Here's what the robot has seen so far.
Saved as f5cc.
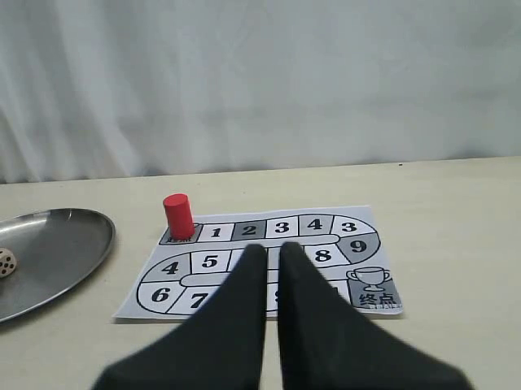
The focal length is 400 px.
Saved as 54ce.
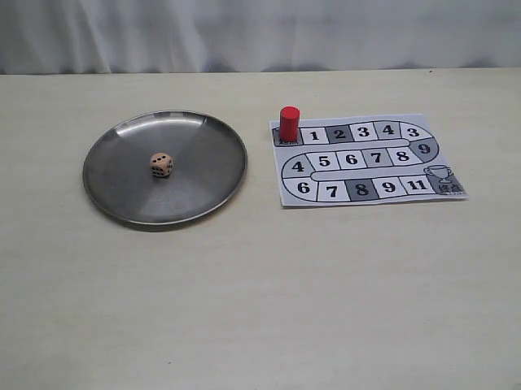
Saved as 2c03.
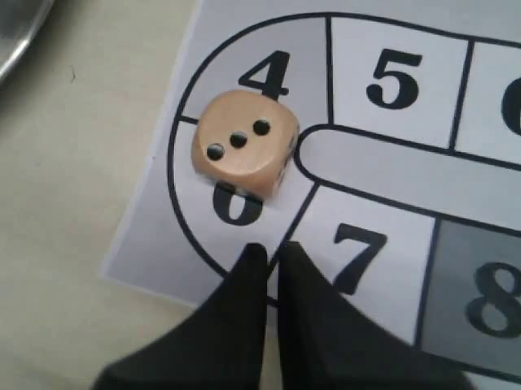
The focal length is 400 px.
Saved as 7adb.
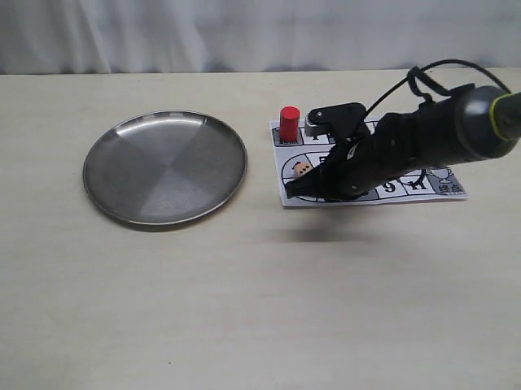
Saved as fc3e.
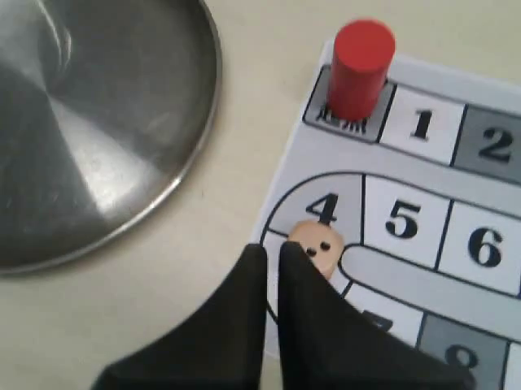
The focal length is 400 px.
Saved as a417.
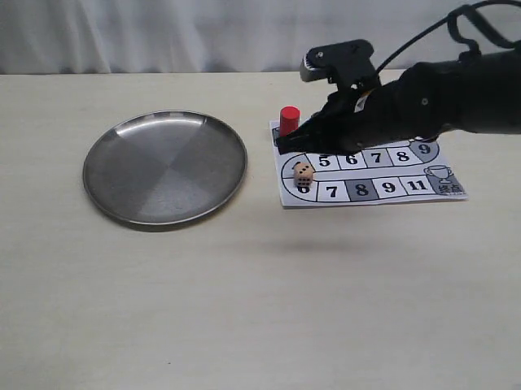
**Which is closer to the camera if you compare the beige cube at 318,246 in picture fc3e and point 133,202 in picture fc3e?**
beige cube at 318,246 in picture fc3e

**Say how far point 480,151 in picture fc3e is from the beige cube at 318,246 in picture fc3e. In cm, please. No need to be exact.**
13

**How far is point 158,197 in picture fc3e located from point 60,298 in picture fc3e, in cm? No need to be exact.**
9

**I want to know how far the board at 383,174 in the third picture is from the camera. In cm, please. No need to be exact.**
15

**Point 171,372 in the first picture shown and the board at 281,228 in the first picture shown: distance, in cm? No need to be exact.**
50

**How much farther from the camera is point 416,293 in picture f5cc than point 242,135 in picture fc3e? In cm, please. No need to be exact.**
14

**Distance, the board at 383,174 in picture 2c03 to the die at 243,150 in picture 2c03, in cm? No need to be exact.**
6

